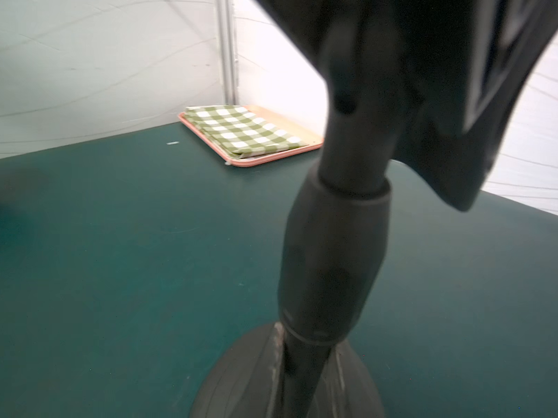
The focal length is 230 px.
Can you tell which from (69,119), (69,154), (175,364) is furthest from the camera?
(69,119)

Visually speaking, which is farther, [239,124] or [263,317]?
[239,124]

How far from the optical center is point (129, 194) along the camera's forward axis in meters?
0.345

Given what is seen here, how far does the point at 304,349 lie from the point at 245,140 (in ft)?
1.462

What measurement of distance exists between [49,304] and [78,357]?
6.2 cm

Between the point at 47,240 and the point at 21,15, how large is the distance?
0.366 m

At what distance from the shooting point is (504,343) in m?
0.186

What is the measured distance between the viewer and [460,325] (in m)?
0.199

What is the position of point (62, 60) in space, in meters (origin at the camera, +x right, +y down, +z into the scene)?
(-0.374, -0.242, 0.440)

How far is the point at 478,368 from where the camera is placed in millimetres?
172

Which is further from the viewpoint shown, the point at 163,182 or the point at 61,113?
the point at 61,113

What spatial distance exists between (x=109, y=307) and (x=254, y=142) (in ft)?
1.130

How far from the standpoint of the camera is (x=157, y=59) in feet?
1.783

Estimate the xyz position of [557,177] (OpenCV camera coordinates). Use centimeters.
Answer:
(44.0, -4.6, 32.9)

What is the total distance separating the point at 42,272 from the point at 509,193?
643 millimetres

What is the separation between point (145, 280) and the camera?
232mm

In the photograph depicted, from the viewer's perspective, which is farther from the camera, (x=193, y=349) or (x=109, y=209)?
(x=109, y=209)

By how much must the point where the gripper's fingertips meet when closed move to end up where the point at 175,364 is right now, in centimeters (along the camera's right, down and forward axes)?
(-8.2, 5.4, 8.0)

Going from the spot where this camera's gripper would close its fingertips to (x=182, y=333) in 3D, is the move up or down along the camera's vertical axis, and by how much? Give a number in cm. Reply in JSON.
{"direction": "down", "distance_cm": 4.2}

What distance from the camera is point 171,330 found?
19.5 cm

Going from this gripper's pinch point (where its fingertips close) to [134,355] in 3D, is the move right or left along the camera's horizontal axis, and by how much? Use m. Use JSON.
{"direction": "left", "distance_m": 0.112}

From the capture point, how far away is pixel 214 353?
18.1 cm

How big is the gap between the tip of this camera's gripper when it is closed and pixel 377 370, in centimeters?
11.9

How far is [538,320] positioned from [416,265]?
11.1 centimetres

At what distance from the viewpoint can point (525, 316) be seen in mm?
206

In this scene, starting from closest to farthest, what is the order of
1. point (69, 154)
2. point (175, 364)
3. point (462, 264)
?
point (175, 364), point (462, 264), point (69, 154)

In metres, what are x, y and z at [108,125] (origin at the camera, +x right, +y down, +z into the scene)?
(-0.350, -0.163, 0.520)
